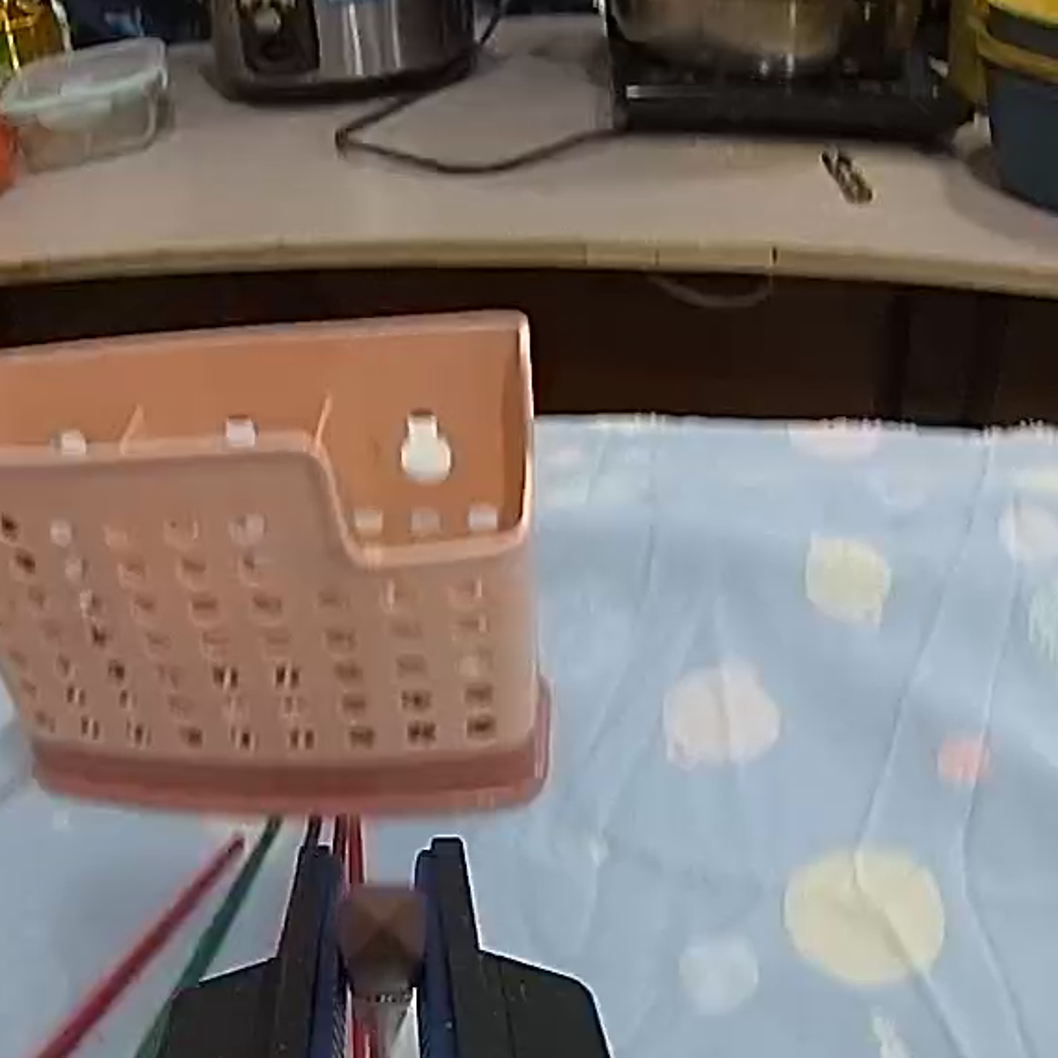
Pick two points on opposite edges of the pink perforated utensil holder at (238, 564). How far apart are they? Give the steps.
Actual span ≈ 16.0 cm
Opposite edges: (211, 331), (241, 809)
Apparent span = sqrt((241 - 211)^2 + (809 - 331)^2) = 479 px
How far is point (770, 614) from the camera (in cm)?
41.9
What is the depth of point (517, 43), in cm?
109.2
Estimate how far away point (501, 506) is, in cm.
36.5
